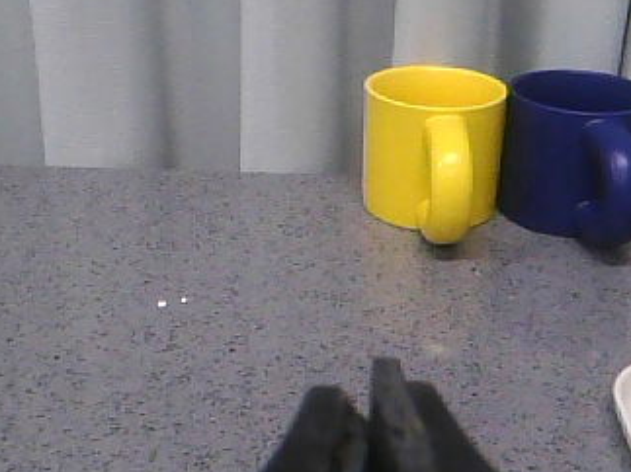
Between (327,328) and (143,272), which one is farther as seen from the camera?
(143,272)

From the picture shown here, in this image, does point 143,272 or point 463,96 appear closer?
point 143,272

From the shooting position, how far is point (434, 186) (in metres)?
0.536

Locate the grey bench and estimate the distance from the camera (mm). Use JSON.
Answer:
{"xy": [32, 330], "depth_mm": 489}

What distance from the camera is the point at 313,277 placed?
0.538 meters

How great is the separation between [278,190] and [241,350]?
0.198 meters

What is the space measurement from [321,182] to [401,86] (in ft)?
0.291

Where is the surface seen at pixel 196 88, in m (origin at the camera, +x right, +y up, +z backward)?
(-0.083, 0.103, -0.675)

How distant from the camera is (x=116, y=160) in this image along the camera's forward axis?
26.90 inches

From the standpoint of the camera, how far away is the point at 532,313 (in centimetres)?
50.2

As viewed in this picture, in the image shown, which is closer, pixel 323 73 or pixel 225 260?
pixel 225 260

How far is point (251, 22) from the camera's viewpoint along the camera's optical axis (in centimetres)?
62.8

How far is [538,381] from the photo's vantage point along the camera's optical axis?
445 millimetres

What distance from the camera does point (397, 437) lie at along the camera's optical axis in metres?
0.103

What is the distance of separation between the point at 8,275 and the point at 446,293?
24.2 centimetres

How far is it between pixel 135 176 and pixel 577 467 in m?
0.391

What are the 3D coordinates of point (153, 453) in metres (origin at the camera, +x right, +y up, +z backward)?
(-0.067, -0.090, -0.402)

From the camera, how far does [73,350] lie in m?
0.472
